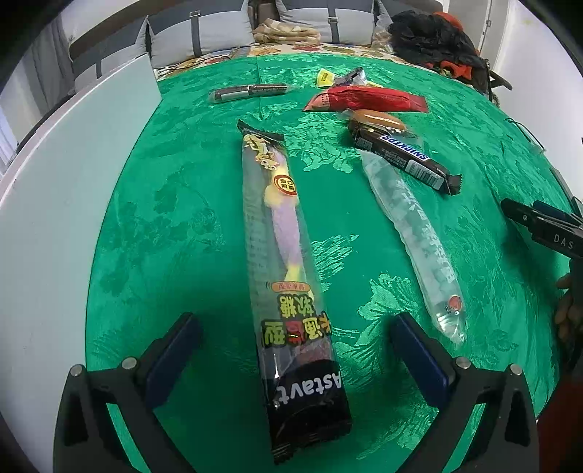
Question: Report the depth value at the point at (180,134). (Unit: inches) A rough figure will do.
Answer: 8 in

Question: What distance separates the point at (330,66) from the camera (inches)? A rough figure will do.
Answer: 12 in

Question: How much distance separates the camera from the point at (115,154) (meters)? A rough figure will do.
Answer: 0.16 m

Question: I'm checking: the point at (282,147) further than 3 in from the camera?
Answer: yes

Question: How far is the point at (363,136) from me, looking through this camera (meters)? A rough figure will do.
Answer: 0.17 m

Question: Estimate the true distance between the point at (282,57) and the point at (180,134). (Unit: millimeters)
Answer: 337 mm

